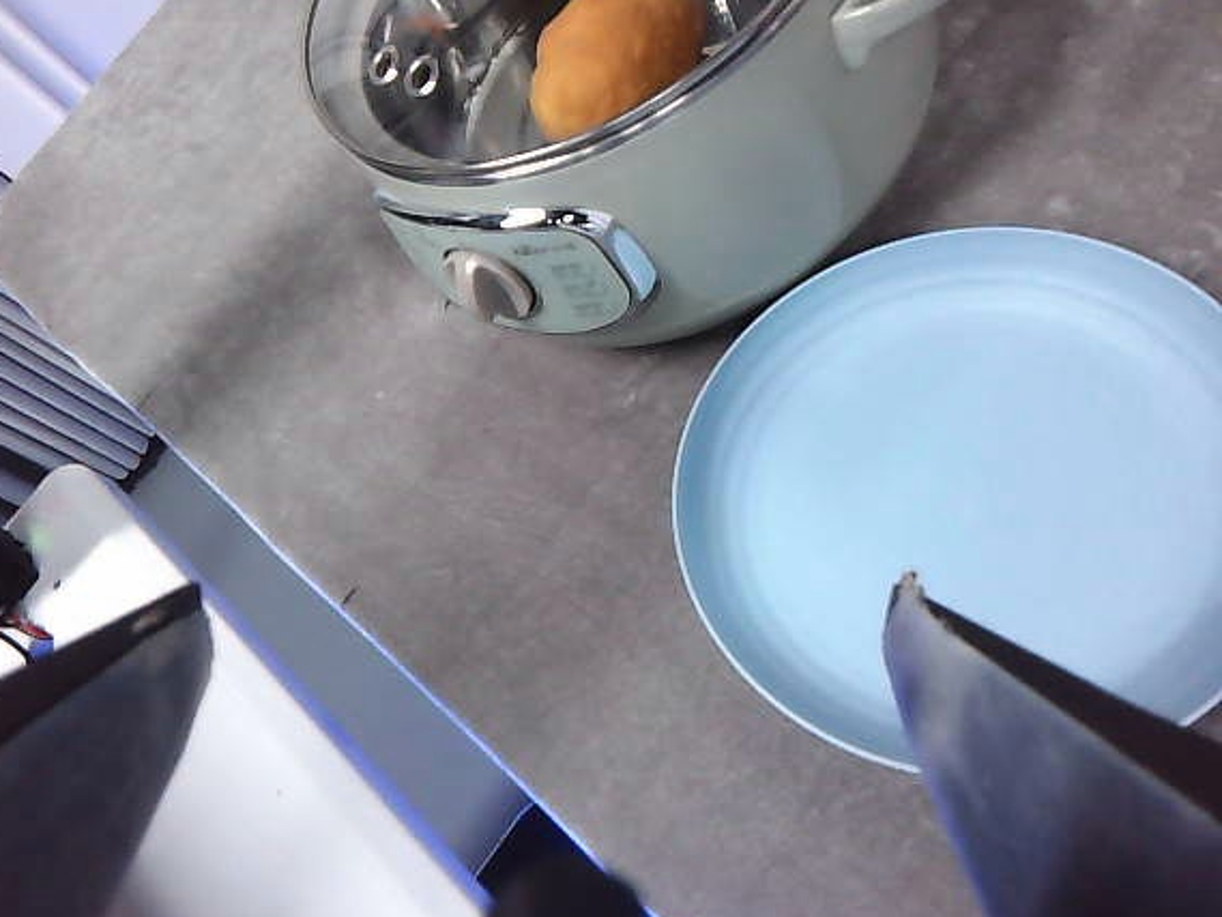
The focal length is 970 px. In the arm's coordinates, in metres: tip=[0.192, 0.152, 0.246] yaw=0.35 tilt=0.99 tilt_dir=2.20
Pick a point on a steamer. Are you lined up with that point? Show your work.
Steamer: pixel (707, 168)
Spot straight below the gripper: (825, 864)
Gap right in the picture: about 0.008 m (measured parallel to the ground, though from here the point appears left of the landing spot)
Gap up in the picture: about 0.203 m
Picture right, in the arm's axes = (cos(yaw), sin(yaw)) = (cos(0.35), sin(0.35)) = (0.939, 0.343)
Picture up, in the arm's axes = (-sin(yaw), cos(yaw)) = (-0.343, 0.939)
Move = gap right * picture right + gap up * picture up = 0.008 * (0.939, 0.343) + 0.203 * (-0.343, 0.939) = (-0.062, 0.193) m
New position = tip + move = (0.192, 0.152) + (-0.062, 0.193) = (0.130, 0.345) m
Distance to move = sqrt((-0.062)^2 + 0.193^2) = 0.203 m
Lined up (within 0.02 m)? 0.203 >= 0.02, so no
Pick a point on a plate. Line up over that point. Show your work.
Plate: pixel (963, 479)
Spot straight below the gripper: (825, 864)
Gap right in the picture: about 0.070 m
Gap up in the picture: about 0.122 m
Picture right, in the arm's axes = (cos(yaw), sin(yaw)) = (cos(0.35), sin(0.35)) = (0.939, 0.343)
Picture up, in the arm's axes = (-sin(yaw), cos(yaw)) = (-0.343, 0.939)
Move = gap right * picture right + gap up * picture up = 0.070 * (0.939, 0.343) + 0.122 * (-0.343, 0.939) = (0.024, 0.139) m
New position = tip + move = (0.192, 0.152) + (0.024, 0.139) = (0.216, 0.291) m
Distance to move = sqrt(0.024^2 + 0.139^2) = 0.141 m
Lined up to begin with (within 0.02 m)? 0.141 >= 0.02, so no
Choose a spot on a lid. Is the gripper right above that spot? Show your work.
Lid: pixel (490, 18)
Spot straight below the gripper: (825, 864)
Gap right in the picture: about -0.088 m
Gap up in the picture: about 0.361 m
Picture right, in the arm's axes = (cos(yaw), sin(yaw)) = (cos(0.35), sin(0.35)) = (0.939, 0.343)
Picture up, in the arm's axes = (-sin(yaw), cos(yaw)) = (-0.343, 0.939)
Move = gap right * picture right + gap up * picture up = -0.088 * (0.939, 0.343) + 0.361 * (-0.343, 0.939) = (-0.206, 0.309) m
New position = tip + move = (0.192, 0.152) + (-0.206, 0.309) = (-0.014, 0.461) m
Distance to move = sqrt((-0.206)^2 + 0.309^2) = 0.371 m
Lined up (within 0.02 m)? 0.371 >= 0.02, so no
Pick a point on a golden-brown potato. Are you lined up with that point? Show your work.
Golden-brown potato: pixel (615, 44)
Spot straight below the gripper: (825, 864)
Gap right in the picture: about -0.022 m
Gap up in the picture: about 0.286 m
Picture right, in the arm's axes = (cos(yaw), sin(yaw)) = (cos(0.35), sin(0.35)) = (0.939, 0.343)
Picture up, in the arm's axes = (-sin(yaw), cos(yaw)) = (-0.343, 0.939)
Move = gap right * picture right + gap up * picture up = -0.022 * (0.939, 0.343) + 0.286 * (-0.343, 0.939) = (-0.119, 0.261) m
New position = tip + move = (0.192, 0.152) + (-0.119, 0.261) = (0.073, 0.413) m
Distance to move = sqrt((-0.119)^2 + 0.261^2) = 0.287 m
Lined up (within 0.02 m)? 0.287 >= 0.02, so no
